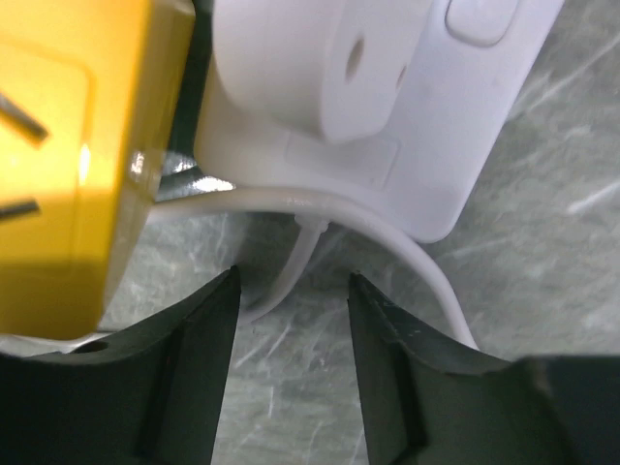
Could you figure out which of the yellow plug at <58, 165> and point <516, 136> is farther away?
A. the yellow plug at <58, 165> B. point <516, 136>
B. point <516, 136>
